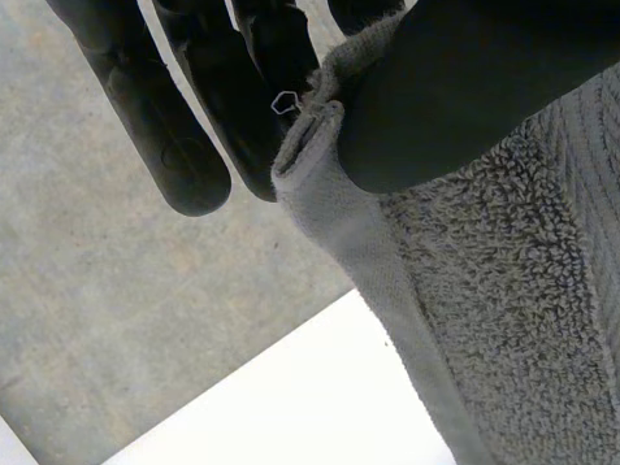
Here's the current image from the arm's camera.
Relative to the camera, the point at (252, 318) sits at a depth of 632 mm.
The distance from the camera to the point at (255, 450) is 418 mm.
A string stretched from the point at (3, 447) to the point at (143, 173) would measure 324 mm.
